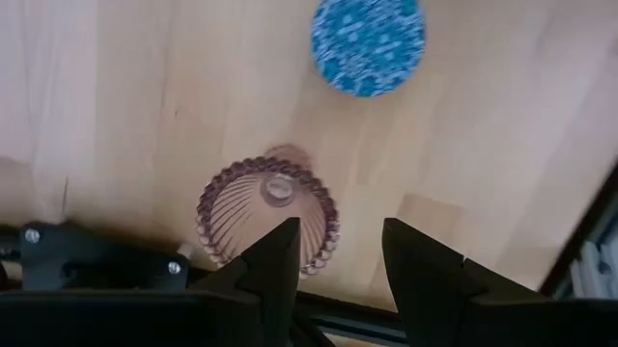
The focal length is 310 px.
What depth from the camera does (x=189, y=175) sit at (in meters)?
0.23

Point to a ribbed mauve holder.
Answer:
[268, 212]

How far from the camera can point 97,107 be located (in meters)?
0.22

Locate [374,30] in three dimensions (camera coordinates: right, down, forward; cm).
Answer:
(3.3, -7.8, 16.6)

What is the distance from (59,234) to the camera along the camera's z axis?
0.23 meters

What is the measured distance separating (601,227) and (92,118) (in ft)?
1.29

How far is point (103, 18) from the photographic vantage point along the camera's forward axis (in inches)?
7.80

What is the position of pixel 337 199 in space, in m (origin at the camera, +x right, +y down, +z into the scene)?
(0.020, 0.017, 0.238)

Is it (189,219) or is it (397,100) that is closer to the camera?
(397,100)

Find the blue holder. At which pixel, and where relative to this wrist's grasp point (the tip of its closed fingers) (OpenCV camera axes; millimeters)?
(368,43), offset (20, -91, 58)

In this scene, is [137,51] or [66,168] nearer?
[137,51]

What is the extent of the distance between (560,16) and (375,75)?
135 mm

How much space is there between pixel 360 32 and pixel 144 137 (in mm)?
164

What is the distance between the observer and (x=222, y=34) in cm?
20.1

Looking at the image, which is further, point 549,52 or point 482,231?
point 482,231

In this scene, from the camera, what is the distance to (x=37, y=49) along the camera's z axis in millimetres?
204

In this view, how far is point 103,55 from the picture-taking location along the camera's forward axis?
0.673 feet

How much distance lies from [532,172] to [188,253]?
273mm

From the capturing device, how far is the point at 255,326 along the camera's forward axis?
0.179 feet
